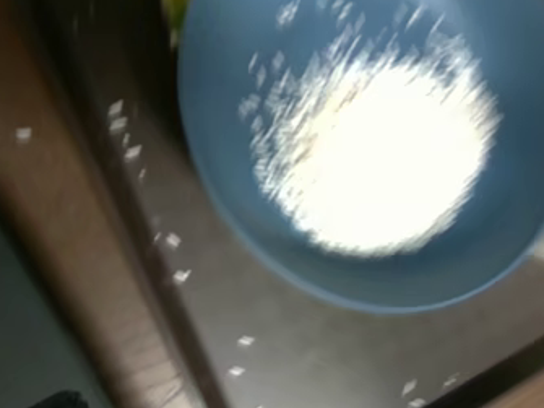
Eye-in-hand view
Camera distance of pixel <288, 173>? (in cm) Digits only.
27.2
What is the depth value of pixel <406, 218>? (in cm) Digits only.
28.3
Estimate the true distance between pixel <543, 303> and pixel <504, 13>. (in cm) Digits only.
17.3
